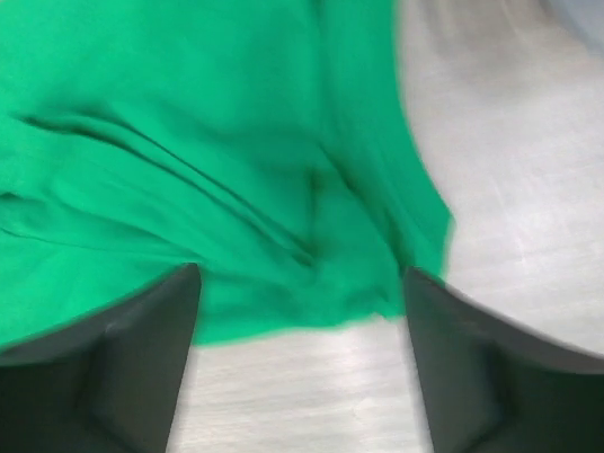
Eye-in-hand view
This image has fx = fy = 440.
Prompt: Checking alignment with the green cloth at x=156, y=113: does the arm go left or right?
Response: The green cloth? left.

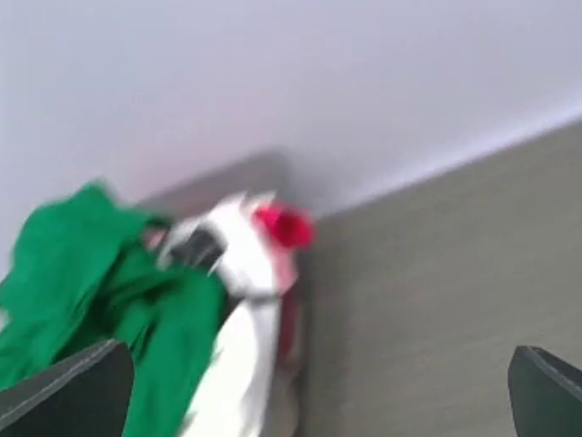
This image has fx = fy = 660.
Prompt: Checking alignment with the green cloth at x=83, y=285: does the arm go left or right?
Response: The green cloth? left.

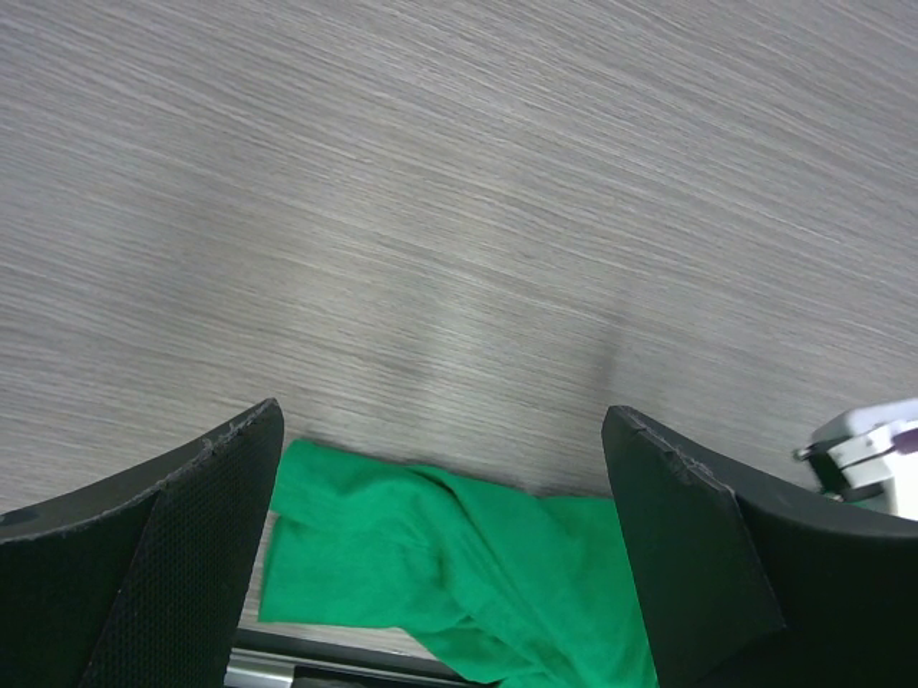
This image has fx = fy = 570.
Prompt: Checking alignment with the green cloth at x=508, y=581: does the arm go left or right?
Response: The green cloth? right.

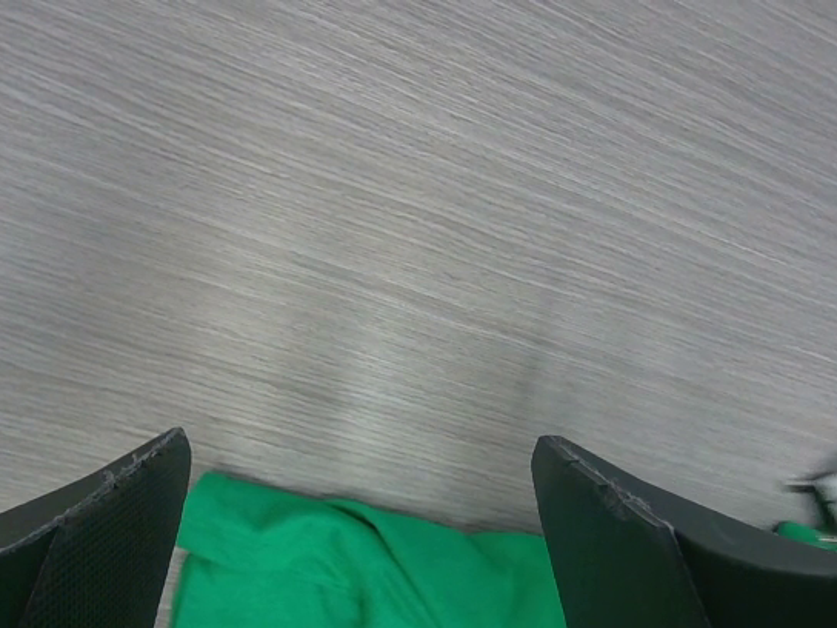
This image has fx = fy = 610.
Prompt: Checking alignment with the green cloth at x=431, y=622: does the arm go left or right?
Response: The green cloth at x=431, y=622? right.

